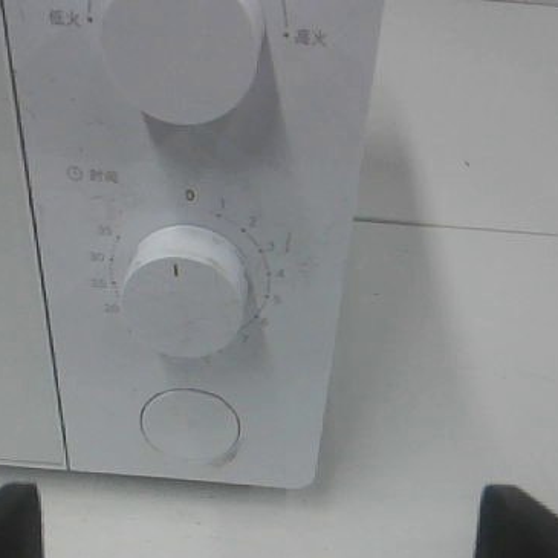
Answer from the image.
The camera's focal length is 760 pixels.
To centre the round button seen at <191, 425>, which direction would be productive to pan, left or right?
left
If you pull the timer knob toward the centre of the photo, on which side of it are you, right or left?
right
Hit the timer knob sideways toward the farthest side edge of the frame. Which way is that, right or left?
right
